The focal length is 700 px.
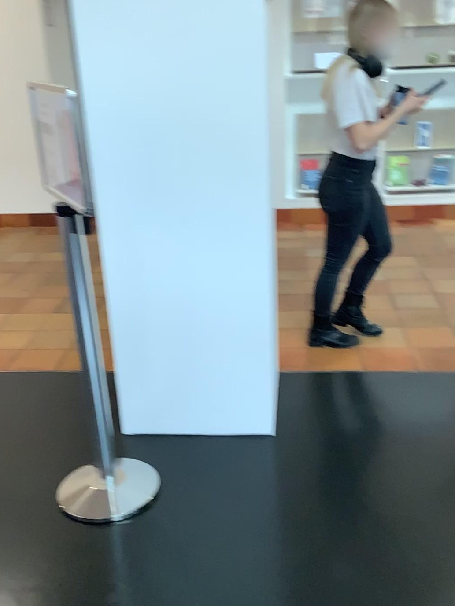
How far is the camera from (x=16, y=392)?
323 centimetres

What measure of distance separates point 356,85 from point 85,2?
1.19 metres

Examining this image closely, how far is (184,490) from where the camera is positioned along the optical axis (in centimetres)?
247

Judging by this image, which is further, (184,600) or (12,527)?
(12,527)

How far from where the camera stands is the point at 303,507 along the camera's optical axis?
2350 mm

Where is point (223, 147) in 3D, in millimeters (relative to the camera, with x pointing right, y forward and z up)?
(-12, 2378, 524)

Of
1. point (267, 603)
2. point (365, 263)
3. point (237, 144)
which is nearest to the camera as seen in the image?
point (267, 603)

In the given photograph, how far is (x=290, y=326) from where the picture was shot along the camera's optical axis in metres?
3.82

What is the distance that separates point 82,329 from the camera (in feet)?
7.37

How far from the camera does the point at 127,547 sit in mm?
2197

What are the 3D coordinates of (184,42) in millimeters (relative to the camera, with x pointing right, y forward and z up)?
(-138, 2265, 837)

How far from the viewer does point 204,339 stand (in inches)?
104

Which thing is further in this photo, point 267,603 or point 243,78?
point 243,78

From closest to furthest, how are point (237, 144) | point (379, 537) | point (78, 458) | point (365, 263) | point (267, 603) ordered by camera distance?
point (267, 603), point (379, 537), point (237, 144), point (78, 458), point (365, 263)

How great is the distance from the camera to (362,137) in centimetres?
298

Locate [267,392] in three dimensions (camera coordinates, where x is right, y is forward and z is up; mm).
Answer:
(155, 2743, -350)

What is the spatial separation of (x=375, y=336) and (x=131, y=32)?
201cm

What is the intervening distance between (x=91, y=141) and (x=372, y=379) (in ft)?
5.45

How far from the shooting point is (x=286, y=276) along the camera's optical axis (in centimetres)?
460

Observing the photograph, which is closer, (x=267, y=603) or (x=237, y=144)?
(x=267, y=603)

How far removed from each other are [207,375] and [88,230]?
2.68 ft

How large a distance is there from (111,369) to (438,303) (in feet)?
7.11

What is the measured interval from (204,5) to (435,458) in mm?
1771
